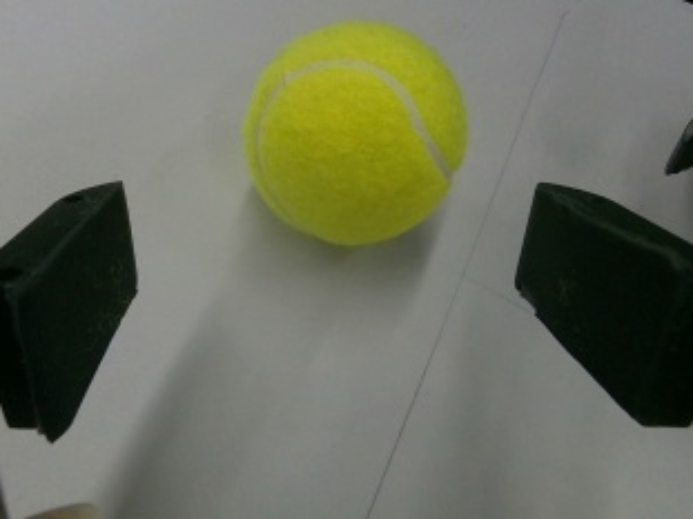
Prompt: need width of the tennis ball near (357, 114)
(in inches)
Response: Best guess: 2.4 in.

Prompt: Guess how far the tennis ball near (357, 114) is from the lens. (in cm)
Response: Roughly 12.1 cm.

